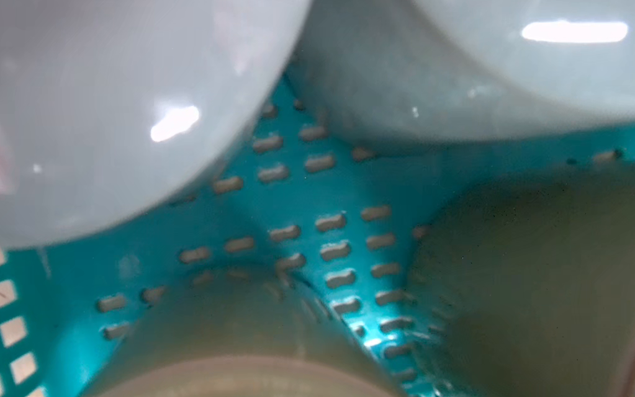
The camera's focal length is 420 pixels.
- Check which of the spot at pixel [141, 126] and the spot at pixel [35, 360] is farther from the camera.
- Farther: the spot at pixel [35, 360]
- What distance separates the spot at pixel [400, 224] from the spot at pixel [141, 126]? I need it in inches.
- I get 4.4 inches.
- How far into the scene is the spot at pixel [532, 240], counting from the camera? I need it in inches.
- 3.8 inches.
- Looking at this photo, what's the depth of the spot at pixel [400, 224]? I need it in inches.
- Close to 5.7 inches.
